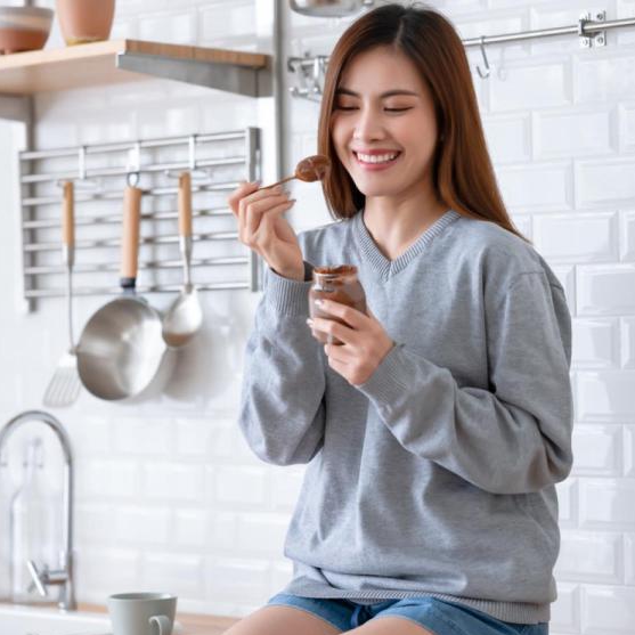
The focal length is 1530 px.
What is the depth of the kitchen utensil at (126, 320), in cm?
267.8
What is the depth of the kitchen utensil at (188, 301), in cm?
263.1
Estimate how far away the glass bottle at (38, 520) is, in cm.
283.4
